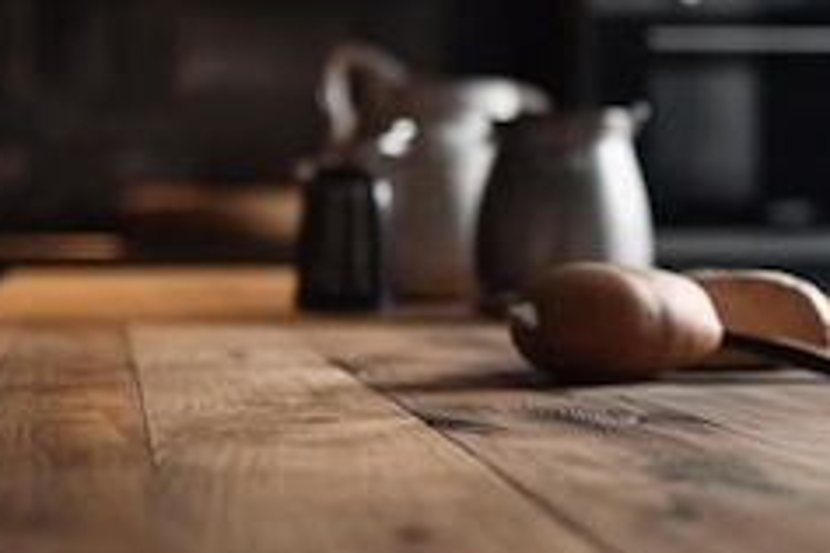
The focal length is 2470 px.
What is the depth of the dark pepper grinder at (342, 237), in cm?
220.7
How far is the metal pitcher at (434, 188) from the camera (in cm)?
240.8
